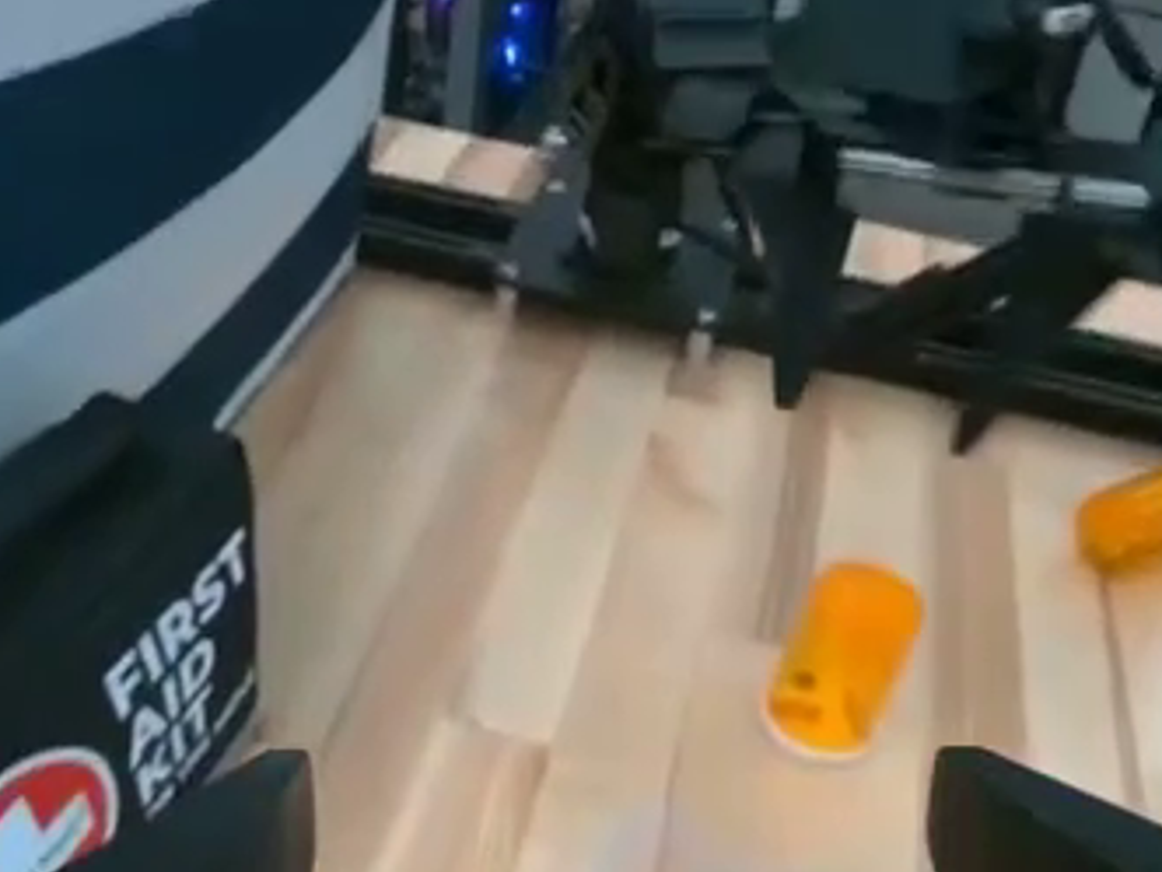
estimated width of the orange pill bottle seen at (859, 625) = 4.3 cm
the orange pill bottle seen at (859, 625) major axis length = 7.6 cm
range to the orange pill bottle seen at (859, 625) = 42.2 cm
